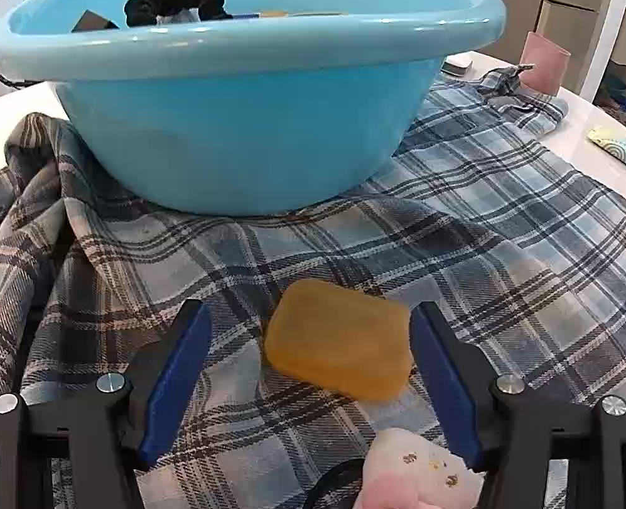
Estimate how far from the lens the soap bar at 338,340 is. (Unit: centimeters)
I'd estimate 14.9 cm.
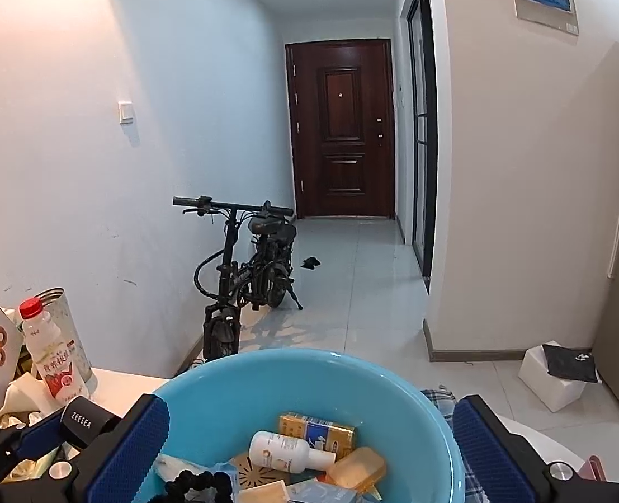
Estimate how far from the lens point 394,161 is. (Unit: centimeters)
I'd estimate 375.9 cm.
